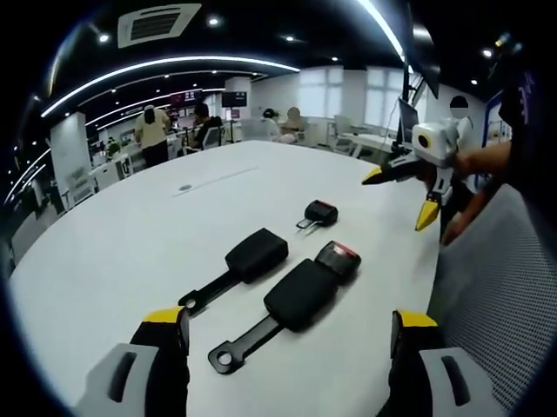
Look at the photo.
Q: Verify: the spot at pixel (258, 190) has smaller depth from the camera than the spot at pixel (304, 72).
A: yes
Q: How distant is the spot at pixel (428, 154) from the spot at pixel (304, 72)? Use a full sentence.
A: A straight line from the spot at pixel (304, 72) to the spot at pixel (428, 154) would be 579.5 centimeters long.
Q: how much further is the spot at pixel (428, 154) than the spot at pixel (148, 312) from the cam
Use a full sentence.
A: The depth gap between the spot at pixel (148, 312) and the farther spot at pixel (428, 154) is 5.5 centimeters.
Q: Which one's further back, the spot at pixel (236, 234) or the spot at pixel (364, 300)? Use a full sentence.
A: From the camera's viewpoint, the farther of the spot at pixel (236, 234) and the spot at pixel (364, 300) is the spot at pixel (236, 234).
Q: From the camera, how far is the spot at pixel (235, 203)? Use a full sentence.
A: The spot at pixel (235, 203) sits 39.3 centimeters from the camera.
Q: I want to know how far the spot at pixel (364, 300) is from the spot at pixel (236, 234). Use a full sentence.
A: The actual distance between the spot at pixel (364, 300) and the spot at pixel (236, 234) is close to 22.3 centimeters.
